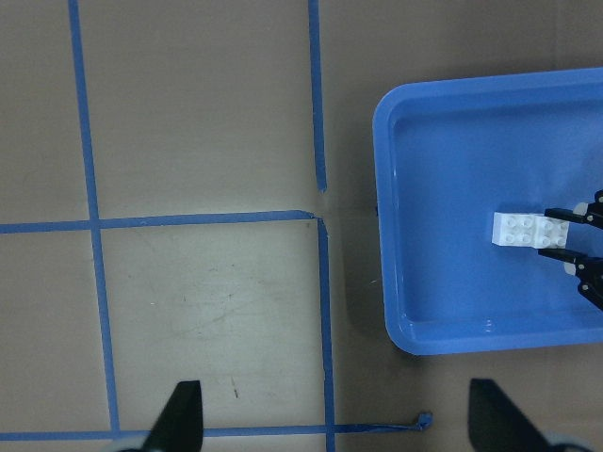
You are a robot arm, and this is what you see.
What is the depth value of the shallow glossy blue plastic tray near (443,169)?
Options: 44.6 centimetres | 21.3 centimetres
44.6 centimetres

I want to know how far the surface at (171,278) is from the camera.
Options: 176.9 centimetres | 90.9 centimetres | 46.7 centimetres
46.7 centimetres

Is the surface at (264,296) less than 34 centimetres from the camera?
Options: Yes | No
No

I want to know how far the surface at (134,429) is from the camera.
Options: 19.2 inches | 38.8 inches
19.2 inches

